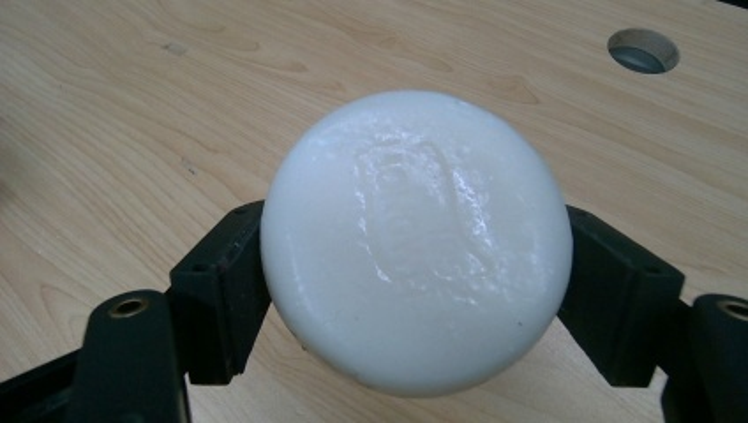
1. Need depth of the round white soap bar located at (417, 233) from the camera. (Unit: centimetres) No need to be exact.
7 centimetres
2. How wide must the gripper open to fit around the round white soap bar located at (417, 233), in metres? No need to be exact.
0.06 metres
